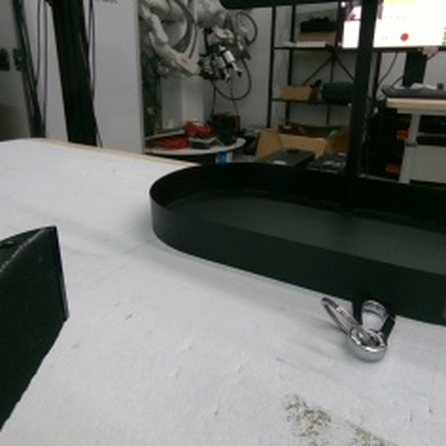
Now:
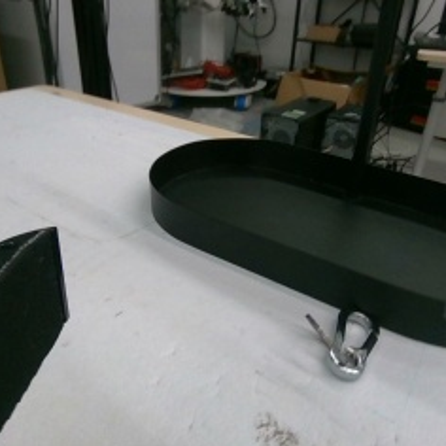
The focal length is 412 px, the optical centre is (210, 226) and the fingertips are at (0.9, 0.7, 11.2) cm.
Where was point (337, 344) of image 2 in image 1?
[357, 325]
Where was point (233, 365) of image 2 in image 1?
[253, 355]
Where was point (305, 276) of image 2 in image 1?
[315, 274]
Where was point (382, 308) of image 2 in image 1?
[395, 297]
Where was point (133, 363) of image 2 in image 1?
[149, 359]
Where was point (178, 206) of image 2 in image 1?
[183, 218]
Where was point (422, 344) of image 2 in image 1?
[439, 327]
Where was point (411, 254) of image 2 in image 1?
[413, 253]
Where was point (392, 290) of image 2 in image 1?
[403, 272]
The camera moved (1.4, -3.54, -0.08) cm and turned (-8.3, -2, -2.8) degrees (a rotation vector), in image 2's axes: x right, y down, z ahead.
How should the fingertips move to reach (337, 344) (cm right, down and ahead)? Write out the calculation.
Match in image 1: (357, 325)
Lens distortion: small
With the camera's turn undone = (357, 325) rotated by (8.3, 2, 2.8) degrees = (366, 272)
Shift in y = 272 − 344 = -72 px
Pixels from centre = 272 − 226 = 46 px
Depth = (focal length × move down − pixels from centre × move ahead) / shift = (412 × (-3.54) − 46 × (-0.08)) / (-72) = (-1458.48 − (-3.68)) / (-72) = -1454.8 / (-72) = 20.2 cm
Right of the camera = (x − centre x) × depth / focal length = (337 − 210) × 20.2 / 412 = 6.2 cm
Down from the camera = (y − centre y) × depth / focal length = (344 − 226) × 20.2 / 412 = 5.8 cm
From the fingertips = (right, down, depth) − fingertips = (6.2, 5.8, 20.2) − (0.9, 0.7, 11.2) = (5.3, 5.1, 9.0) cm
Would the fingertips close on that exact spot? no
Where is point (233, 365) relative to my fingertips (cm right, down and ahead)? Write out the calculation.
Match in image 1: (253, 355)
Lens distortion: small
With the camera's turn undone = (253, 355) rotated by (8.3, 2, 2.8) degrees = (261, 294)
Shift in y = 294 − 365 = -71 px
Pixels from centre = 294 − 226 = 68 px
Depth = (focal length × move down − pixels from centre × move ahead) / shift = (412 × (-3.54) − 68 × (-0.08)) / (-71) = (-1458.48 − (-5.44)) / (-71) = -1453.04 / (-71) = 20.5 cm
Right of the camera = (x − centre x) × depth / focal length = (233 − 210) × 20.5 / 412 = 1.1 cm
Down from the camera = (y − centre y) × depth / focal length = (365 − 226) × 20.5 / 412 = 6.9 cm
From the fingertips = (right, down, depth) − fingertips = (1.1, 6.9, 20.5) − (0.9, 0.7, 11.2) = (0.2, 6.2, 9.3) cm
Would the fingertips close on that exact spot? no
